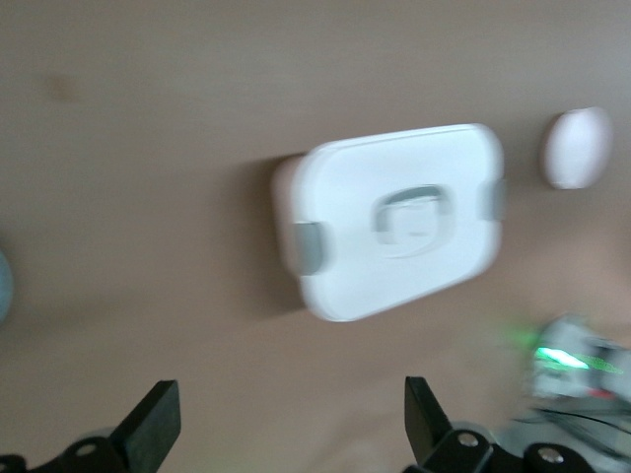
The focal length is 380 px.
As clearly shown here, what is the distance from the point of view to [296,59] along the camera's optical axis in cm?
55.0

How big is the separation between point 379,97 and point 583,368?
0.841 m

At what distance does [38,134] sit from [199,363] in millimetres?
373

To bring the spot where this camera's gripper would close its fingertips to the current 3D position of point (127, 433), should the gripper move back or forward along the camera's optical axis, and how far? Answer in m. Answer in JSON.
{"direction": "back", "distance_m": 0.050}

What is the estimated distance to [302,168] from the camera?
43.8cm

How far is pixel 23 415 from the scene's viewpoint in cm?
49.6

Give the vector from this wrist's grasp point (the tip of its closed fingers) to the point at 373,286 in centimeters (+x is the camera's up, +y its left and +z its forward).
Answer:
(0.2, -8.2, 34.2)

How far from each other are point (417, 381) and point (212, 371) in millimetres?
520

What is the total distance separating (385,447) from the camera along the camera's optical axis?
816 millimetres

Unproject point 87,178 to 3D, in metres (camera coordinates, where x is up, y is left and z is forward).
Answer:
(0.077, 0.286, 0.469)

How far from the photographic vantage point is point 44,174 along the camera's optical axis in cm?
44.9

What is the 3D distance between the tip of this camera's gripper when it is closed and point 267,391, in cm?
53.3

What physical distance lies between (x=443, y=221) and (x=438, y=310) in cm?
31.4

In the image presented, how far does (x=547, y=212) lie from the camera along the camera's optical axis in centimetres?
87.9

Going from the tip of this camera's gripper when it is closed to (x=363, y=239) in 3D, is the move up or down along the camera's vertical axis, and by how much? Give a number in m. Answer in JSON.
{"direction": "up", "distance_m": 0.063}

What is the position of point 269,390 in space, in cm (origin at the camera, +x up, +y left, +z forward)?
(-25.8, 8.4, 65.5)

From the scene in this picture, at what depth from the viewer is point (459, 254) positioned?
571mm

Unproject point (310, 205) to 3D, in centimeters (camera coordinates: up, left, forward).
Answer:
(4.1, 1.0, 44.1)

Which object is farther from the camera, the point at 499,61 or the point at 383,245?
the point at 499,61

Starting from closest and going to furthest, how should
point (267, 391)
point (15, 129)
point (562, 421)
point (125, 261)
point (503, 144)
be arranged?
point (15, 129) → point (125, 261) → point (267, 391) → point (503, 144) → point (562, 421)

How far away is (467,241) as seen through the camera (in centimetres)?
57.3

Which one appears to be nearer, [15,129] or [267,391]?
[15,129]

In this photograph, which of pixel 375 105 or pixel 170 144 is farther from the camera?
pixel 375 105

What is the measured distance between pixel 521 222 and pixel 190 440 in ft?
2.576

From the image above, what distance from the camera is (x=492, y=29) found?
693 millimetres

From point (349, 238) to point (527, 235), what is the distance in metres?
0.588

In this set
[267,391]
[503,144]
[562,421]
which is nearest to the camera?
[267,391]
